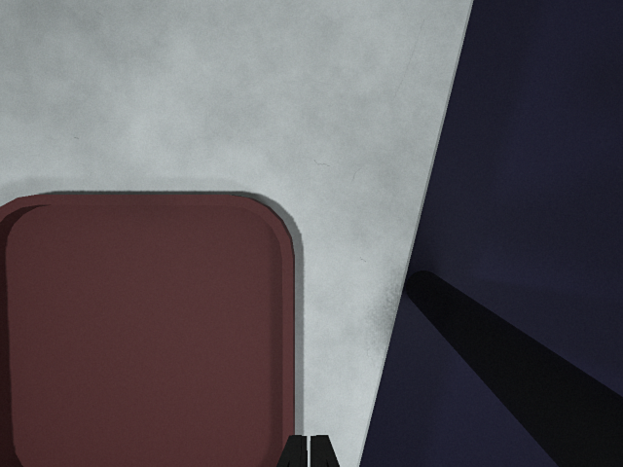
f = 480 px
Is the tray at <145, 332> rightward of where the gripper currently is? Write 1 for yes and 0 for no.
0
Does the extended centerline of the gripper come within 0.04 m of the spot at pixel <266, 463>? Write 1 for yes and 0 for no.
0
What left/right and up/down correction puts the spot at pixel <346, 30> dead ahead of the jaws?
0.02 m to the right, 0.19 m up
